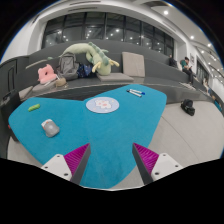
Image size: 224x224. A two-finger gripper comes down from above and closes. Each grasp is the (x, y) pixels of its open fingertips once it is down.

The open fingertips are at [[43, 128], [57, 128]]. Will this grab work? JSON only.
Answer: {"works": false, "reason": "slips"}

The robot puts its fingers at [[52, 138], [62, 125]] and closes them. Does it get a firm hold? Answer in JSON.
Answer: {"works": false, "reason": "slips"}

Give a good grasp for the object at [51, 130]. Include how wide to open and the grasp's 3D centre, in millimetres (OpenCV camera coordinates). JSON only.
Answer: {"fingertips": [[43, 133], [55, 123]], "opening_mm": 84, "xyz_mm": [-285, 75, 318]}

